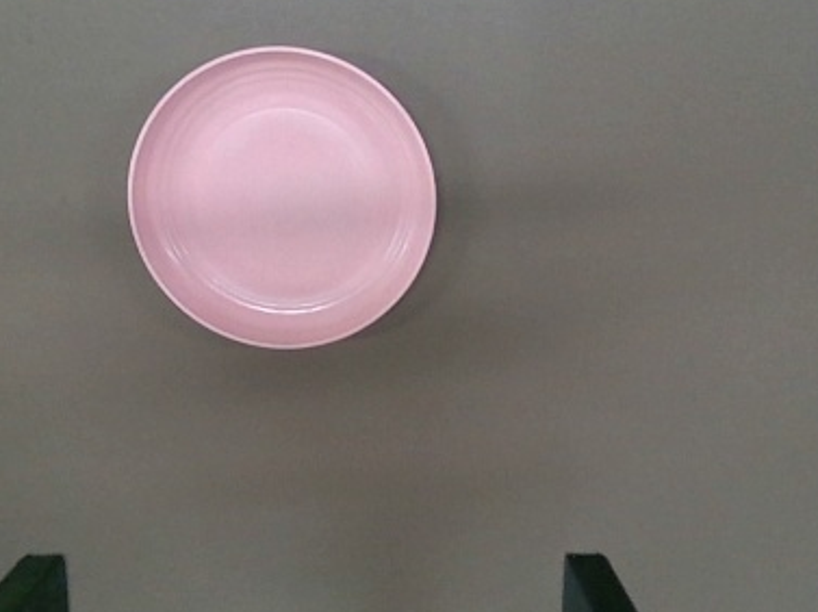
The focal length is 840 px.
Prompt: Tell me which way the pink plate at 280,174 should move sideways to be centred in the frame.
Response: right

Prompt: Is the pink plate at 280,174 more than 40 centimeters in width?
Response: no

